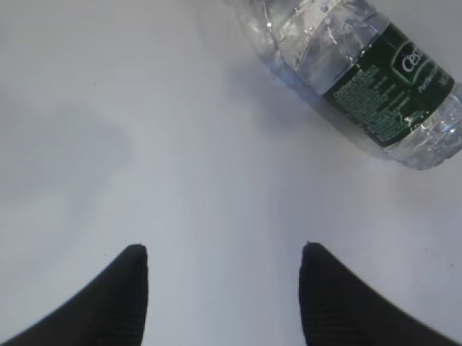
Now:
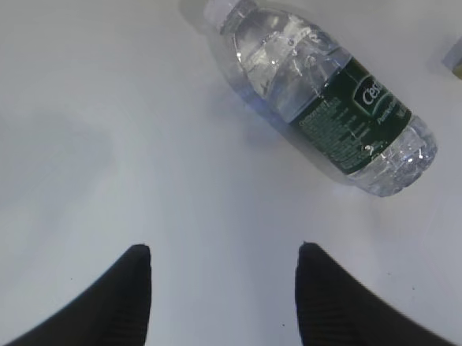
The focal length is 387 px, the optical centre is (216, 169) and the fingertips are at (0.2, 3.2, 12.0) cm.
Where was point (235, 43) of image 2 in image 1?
[265, 12]
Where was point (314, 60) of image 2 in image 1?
[350, 27]
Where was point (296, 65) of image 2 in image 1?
[331, 32]
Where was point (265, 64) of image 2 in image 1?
[297, 33]
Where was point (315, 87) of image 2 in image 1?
[350, 56]
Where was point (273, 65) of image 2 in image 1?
[305, 34]
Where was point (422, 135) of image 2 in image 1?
out of view
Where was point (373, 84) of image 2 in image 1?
[413, 51]
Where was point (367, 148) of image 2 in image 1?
[406, 119]
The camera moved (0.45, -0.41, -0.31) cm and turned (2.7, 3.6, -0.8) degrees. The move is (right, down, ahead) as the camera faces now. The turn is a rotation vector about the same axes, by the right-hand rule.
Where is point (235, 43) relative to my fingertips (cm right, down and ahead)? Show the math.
Match in image 1: (265, 12)
Lens distortion: small
With the camera's turn undone = (265, 12) rotated by (-2.7, -3.6, 0.8) degrees = (242, 34)
Parallax in y = 34 - 43 = -9 px, too small to triangulate
Depth by eye ≈ 26.7 cm
Right of the camera = (x - centre x) × depth / focal length = (235 - 216) × 26.7 / 387 = 1.3 cm
Down from the camera = (y - centre y) × depth / focal length = (43 - 169) × 26.7 / 387 = -8.7 cm
Offset = (right, down, depth) - fingertips = (1.3, -8.7, 26.7) - (0.2, 3.2, 12.0) = (1.1, -11.9, 14.7) cm
Between the fingers? no
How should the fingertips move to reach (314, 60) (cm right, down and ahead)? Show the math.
Match in image 1: (350, 27)
Lens distortion: small
With the camera's turn undone = (350, 27) rotated by (-2.7, -3.6, 0.8) degrees = (323, 52)
Parallax in x = 323 - 314 = 9 px, too small to triangulate
Depth by eye ≈ 24.4 cm
Right of the camera = (x - centre x) × depth / focal length = (314 - 216) × 24.4 / 387 = 6.2 cm
Down from the camera = (y - centre y) × depth / focal length = (60 - 169) × 24.4 / 387 = -6.9 cm
Offset = (right, down, depth) - fingertips = (6.2, -6.9, 24.4) - (0.2, 3.2, 12.0) = (6.0, -10.1, 12.4) cm
Between the fingers? no
